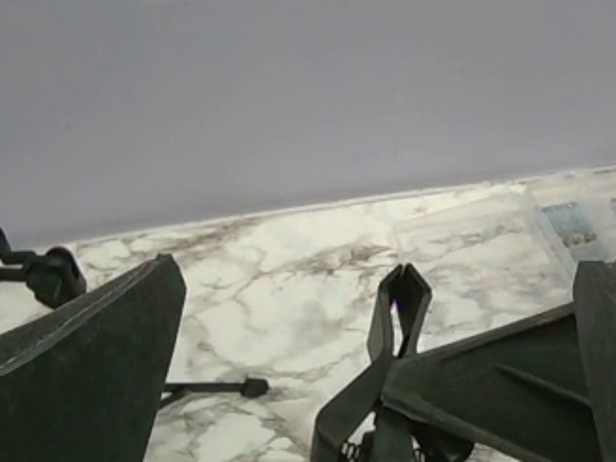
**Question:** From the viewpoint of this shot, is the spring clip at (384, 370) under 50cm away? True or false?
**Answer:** True.

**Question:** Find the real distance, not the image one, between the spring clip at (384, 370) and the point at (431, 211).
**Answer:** Approx. 53.5cm.

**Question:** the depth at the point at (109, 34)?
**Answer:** Approx. 63.1cm.

